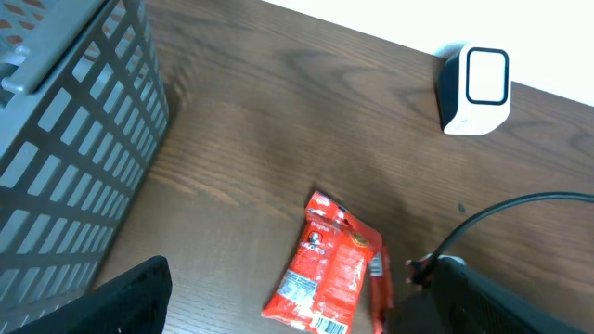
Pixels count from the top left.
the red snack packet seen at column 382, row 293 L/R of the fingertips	right
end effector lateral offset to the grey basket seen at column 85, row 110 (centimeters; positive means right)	-14
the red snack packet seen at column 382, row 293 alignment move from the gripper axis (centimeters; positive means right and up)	(11, -25)
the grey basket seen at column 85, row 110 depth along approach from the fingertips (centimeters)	13
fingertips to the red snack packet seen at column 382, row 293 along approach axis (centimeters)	21
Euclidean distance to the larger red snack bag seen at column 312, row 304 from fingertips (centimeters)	29
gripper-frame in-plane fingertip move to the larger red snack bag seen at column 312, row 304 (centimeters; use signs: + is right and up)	(2, -23)
